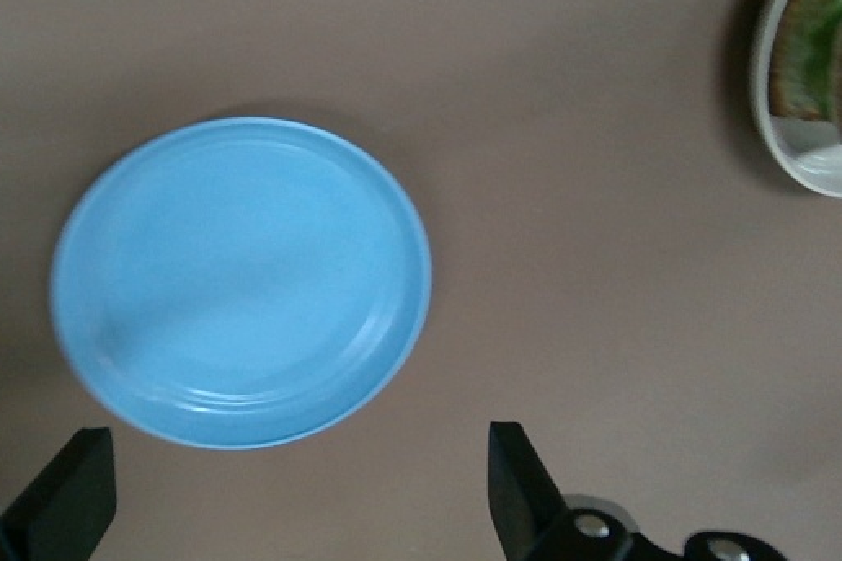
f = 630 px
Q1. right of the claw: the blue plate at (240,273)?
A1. No.

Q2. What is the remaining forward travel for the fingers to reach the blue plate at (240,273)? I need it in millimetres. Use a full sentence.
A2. Counting only the direction the gripper points, the blue plate at (240,273) is ahead of the jaw tips by 192 millimetres.

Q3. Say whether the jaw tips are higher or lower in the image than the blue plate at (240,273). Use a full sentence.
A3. In the image, the jaw tips appear lower than the blue plate at (240,273).

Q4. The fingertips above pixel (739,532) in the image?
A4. Yes.

